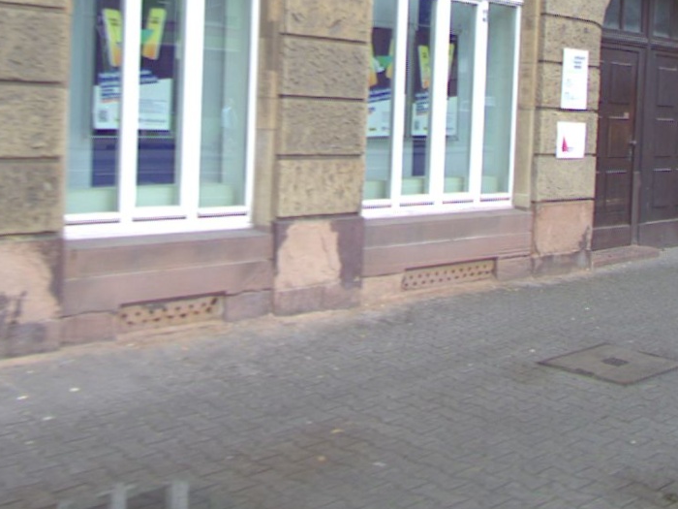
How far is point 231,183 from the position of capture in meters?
6.35

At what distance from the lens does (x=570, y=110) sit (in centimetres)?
865

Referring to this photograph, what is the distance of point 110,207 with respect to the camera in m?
5.61

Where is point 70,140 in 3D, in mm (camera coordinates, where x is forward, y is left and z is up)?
(5737, 1653, 665)

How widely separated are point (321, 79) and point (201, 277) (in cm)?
153

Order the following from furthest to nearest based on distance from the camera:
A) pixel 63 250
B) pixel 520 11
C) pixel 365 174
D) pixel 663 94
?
pixel 663 94, pixel 520 11, pixel 365 174, pixel 63 250

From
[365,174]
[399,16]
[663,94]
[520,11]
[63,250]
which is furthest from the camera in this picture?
[663,94]

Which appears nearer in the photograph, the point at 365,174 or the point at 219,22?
the point at 219,22

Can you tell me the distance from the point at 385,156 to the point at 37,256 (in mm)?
3508

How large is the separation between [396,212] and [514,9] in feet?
7.64

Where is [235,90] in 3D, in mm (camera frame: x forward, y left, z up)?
(6468, 709, 1069)

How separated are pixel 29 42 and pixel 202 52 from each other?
177cm

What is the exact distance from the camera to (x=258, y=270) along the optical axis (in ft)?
20.3

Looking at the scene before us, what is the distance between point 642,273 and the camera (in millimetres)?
8941

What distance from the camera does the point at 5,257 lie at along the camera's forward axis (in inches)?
191

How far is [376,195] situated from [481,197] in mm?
1282

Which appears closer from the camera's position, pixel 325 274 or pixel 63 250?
pixel 63 250

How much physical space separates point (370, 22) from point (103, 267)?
257cm

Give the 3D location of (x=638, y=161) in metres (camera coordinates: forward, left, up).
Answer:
(10.28, -3.05, 0.94)

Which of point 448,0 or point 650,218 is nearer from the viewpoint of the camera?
point 448,0

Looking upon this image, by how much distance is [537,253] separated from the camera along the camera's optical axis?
27.9 feet

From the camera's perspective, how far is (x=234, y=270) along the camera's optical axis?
6.04 metres

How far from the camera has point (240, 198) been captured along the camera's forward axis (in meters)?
6.48
